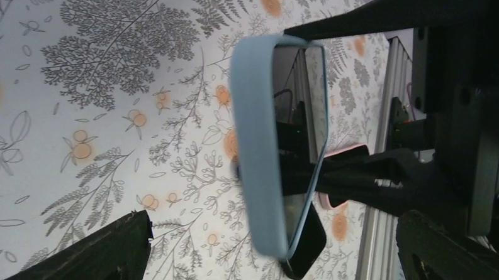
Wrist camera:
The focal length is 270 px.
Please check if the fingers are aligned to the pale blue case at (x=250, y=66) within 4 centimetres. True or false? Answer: False
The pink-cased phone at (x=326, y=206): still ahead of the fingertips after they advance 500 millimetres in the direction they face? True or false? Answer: False
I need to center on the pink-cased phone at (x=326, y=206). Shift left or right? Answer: Right
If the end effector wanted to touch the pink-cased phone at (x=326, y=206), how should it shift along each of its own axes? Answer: Right 7.4 centimetres, then down 17.7 centimetres, then forward 21.6 centimetres
